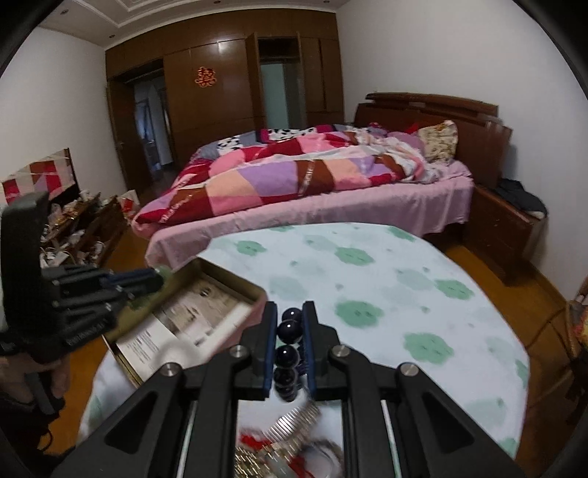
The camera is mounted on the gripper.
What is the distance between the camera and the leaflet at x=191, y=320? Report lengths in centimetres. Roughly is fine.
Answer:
29 centimetres
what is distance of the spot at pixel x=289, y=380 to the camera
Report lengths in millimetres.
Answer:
104 millimetres
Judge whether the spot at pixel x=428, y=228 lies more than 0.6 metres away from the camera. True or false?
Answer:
true
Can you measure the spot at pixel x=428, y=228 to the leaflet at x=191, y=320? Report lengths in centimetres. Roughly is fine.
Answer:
127 centimetres
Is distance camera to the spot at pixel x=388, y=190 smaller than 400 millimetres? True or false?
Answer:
false
